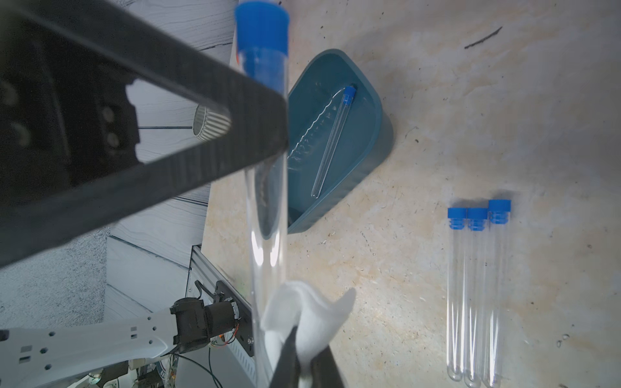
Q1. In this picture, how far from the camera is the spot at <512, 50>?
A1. 7.9 inches

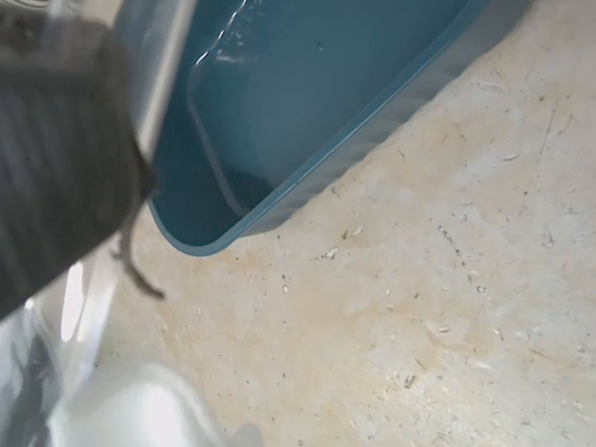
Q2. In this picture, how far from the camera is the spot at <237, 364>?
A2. 15.2 inches

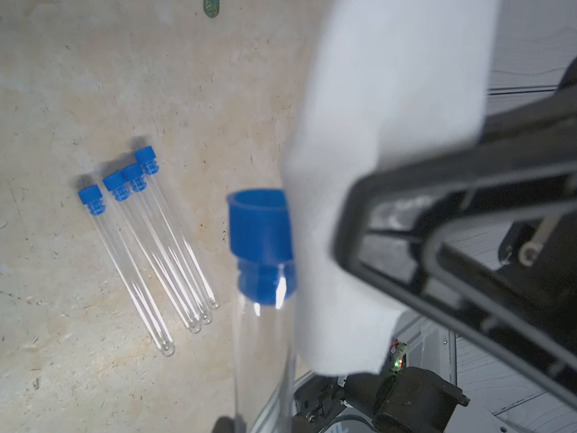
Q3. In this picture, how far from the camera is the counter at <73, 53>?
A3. 9.5 inches

